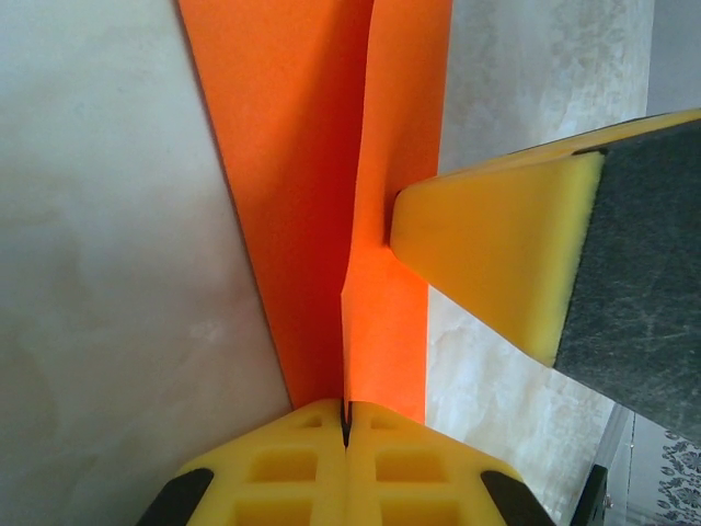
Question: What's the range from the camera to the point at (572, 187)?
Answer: About 0.065 m.

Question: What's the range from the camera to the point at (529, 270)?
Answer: About 0.070 m.

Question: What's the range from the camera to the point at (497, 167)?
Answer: About 0.080 m.

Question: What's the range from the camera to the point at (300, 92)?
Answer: About 0.079 m.

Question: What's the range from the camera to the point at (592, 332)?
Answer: About 0.069 m.

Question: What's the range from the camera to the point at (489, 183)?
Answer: About 0.074 m.

